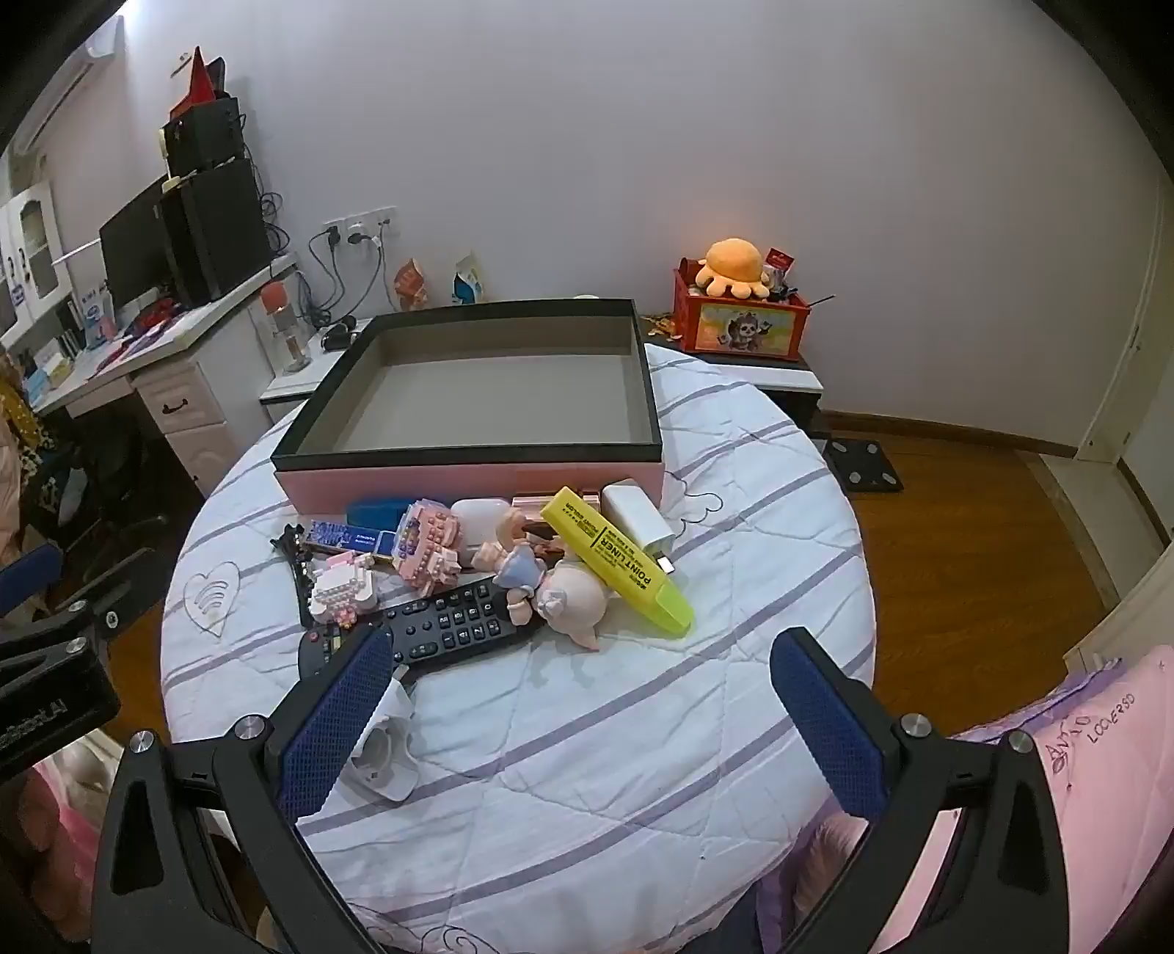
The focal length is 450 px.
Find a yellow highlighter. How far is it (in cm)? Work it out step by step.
Location: (613, 558)
Opposite edges: (550, 502), (690, 625)
Size in pixels = √((690 - 550)² + (625 - 502)²) = 186 px
True size ≈ 10.3 cm
Distance from the camera = focal length × true size / size in pixels = 450 × 10.3 / 186 = 24.9 cm
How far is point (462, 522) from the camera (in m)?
0.273
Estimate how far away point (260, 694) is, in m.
0.213
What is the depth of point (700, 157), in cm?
88.3
